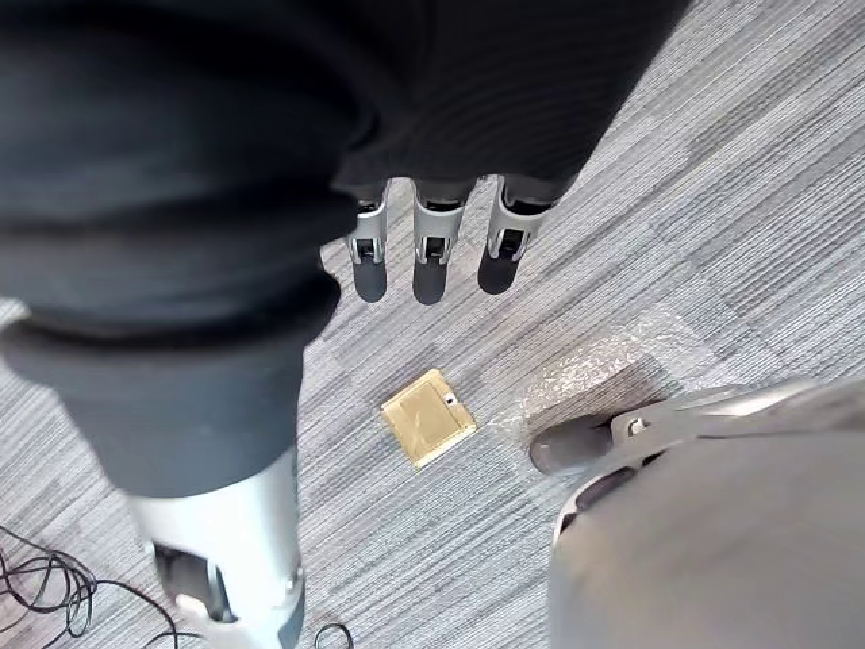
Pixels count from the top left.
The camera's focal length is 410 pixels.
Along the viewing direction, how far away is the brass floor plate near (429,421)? 61.2 cm
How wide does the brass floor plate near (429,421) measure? 10.9 cm
